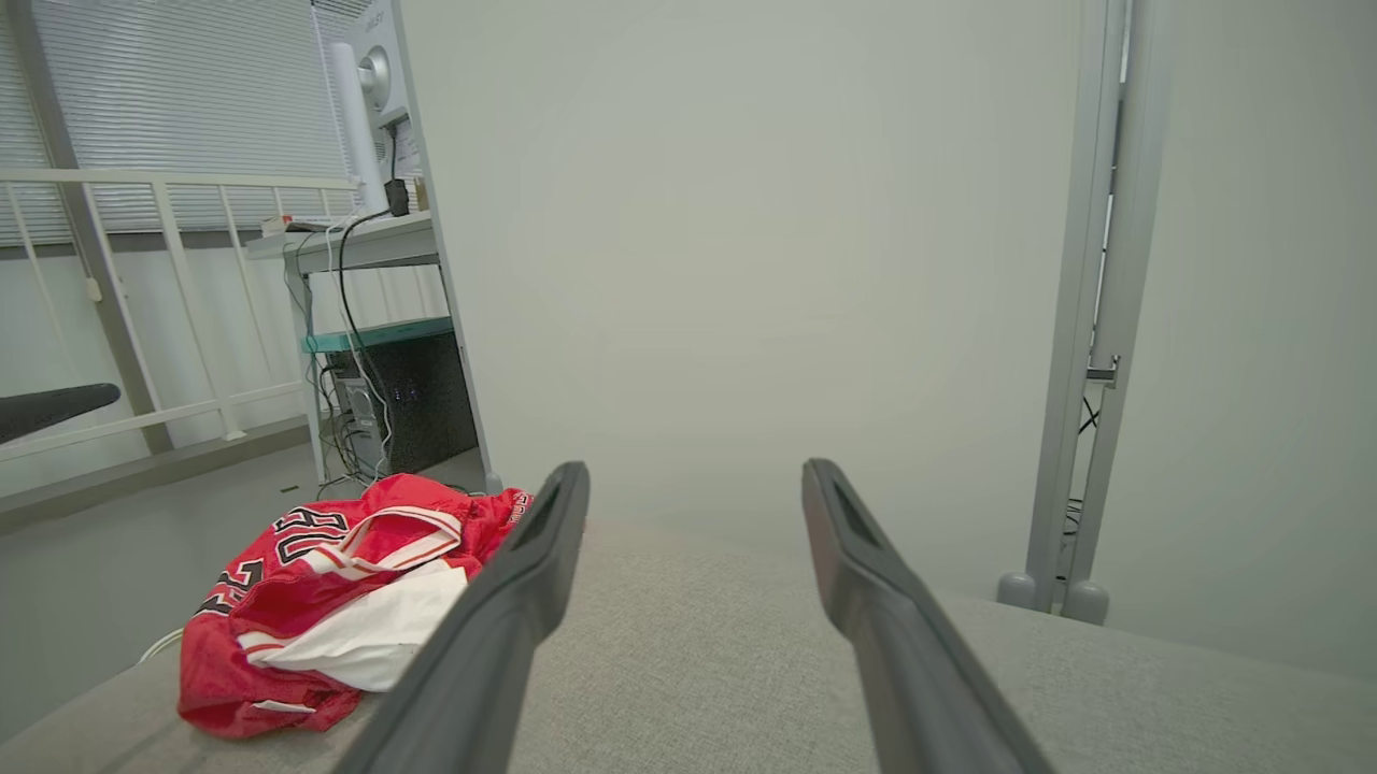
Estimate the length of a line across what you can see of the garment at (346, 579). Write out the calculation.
Physical size: about 23.4 cm
Endpoints: (220, 738), (428, 477)
Apparent size = sqrt((428 - 220)^2 + (738 - 477)^2) = 334 px
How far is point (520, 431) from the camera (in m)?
1.02
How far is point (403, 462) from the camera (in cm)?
177.9
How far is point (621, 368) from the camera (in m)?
0.84
